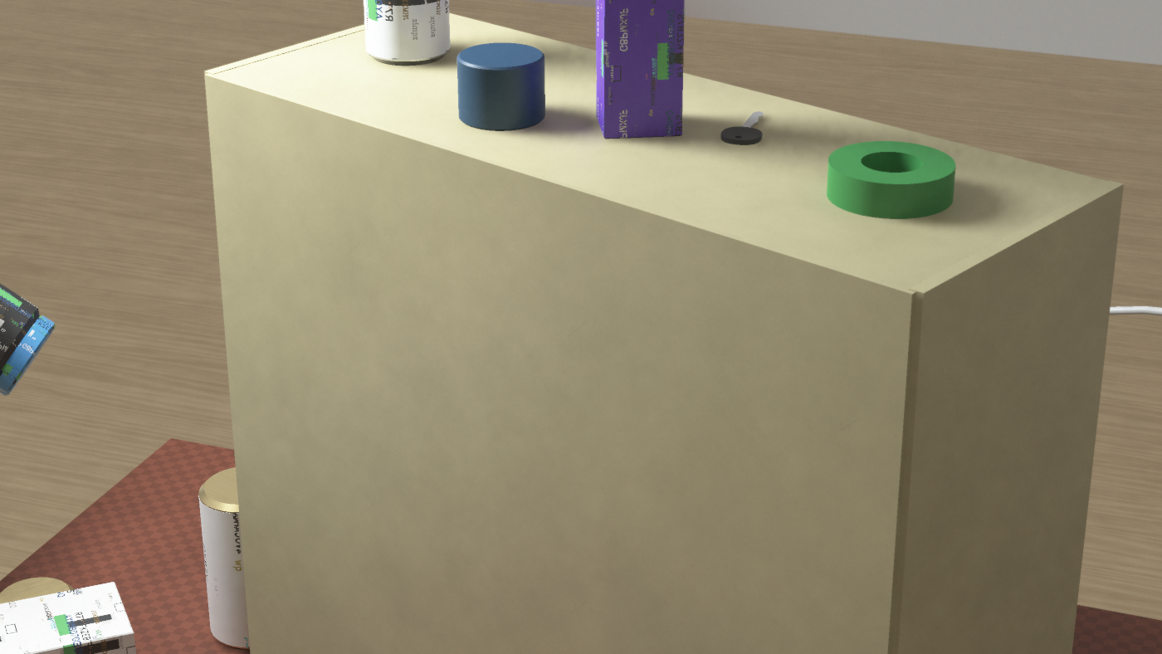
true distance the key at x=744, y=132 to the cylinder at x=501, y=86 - 14 cm.
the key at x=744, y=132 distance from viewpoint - 119 cm.
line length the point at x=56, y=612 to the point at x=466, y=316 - 34 cm.
